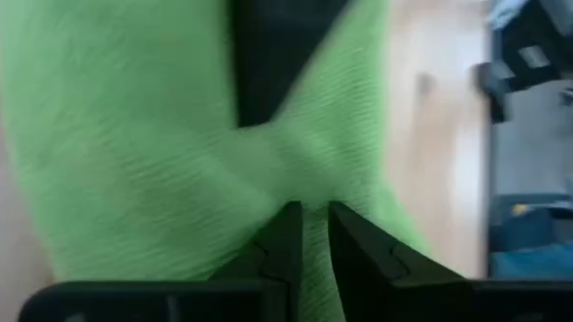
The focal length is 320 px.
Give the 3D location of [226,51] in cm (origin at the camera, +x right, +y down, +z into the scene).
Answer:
(-2.4, -4.3, 12.3)

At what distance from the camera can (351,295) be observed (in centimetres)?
8.0

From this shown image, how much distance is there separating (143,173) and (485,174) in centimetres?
24.5

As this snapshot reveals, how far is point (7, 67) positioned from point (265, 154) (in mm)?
84

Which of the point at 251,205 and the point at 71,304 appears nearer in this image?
the point at 71,304

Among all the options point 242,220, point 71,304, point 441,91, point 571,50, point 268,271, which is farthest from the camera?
point 571,50

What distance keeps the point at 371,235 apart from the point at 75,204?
8.6 centimetres

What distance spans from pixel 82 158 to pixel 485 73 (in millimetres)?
305

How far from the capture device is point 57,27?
0.313 feet

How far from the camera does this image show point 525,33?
42.6cm

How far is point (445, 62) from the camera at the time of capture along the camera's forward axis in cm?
24.2

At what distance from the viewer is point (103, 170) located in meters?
0.097

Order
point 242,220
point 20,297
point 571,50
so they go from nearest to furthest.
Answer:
point 20,297 → point 242,220 → point 571,50

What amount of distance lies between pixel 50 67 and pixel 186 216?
6.1 cm

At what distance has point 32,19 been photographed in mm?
93

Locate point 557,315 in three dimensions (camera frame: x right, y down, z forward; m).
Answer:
(0.032, 0.018, 0.036)

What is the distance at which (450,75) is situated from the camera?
243 mm

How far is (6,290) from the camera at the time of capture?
80 mm

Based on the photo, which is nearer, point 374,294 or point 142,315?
point 142,315

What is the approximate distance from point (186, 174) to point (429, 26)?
0.733 feet

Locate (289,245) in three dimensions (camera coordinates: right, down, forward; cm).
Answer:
(0.1, 1.9, 7.2)

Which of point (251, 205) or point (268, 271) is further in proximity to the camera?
point (251, 205)

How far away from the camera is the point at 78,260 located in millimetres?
91
